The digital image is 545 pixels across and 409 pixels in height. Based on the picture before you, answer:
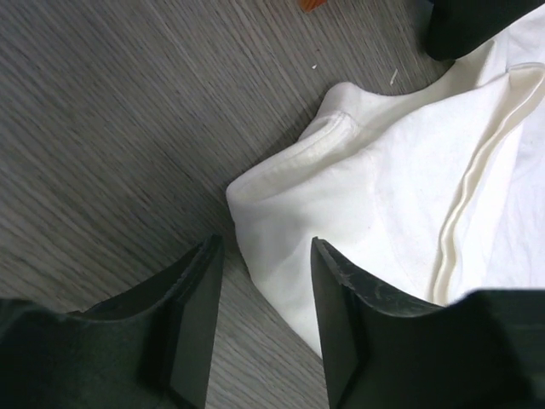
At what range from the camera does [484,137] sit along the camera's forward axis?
0.206 metres

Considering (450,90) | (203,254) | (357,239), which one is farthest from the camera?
(450,90)

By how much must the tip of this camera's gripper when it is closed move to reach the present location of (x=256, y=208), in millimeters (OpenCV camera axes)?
(-4, -17, -2)

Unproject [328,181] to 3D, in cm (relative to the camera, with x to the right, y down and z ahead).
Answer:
(2.6, -1.2, 15.6)

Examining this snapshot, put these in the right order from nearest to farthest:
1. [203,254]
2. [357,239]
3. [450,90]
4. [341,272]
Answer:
[341,272] < [203,254] < [357,239] < [450,90]

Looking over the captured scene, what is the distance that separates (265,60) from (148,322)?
13.1 centimetres

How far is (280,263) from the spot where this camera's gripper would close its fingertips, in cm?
1.2

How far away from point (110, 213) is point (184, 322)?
0.210 feet

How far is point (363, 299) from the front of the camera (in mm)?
78

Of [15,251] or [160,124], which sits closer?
[15,251]

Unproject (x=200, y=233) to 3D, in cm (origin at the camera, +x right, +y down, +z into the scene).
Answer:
(-3.2, 1.2, 14.8)

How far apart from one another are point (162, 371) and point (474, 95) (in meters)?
0.216

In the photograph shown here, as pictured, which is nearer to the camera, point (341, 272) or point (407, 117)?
point (341, 272)

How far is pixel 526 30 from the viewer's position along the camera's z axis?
9.30 inches

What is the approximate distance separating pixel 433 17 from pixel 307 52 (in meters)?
0.089

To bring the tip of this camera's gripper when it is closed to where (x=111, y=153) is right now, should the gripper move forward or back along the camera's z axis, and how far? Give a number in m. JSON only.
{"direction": "back", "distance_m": 0.023}

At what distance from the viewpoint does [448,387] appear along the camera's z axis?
0.144 feet

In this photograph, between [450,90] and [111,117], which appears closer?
[111,117]

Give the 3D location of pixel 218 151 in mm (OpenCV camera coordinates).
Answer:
(-24, -24, 149)

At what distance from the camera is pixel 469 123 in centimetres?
20.0

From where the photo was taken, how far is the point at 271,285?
0.515 feet

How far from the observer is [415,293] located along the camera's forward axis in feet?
0.672

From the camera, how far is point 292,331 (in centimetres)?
18.1

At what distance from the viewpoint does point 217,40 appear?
14.3 cm

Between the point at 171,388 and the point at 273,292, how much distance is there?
8.7cm

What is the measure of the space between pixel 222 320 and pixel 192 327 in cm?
6.5

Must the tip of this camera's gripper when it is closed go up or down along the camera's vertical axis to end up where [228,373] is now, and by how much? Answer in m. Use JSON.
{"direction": "down", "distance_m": 0.064}
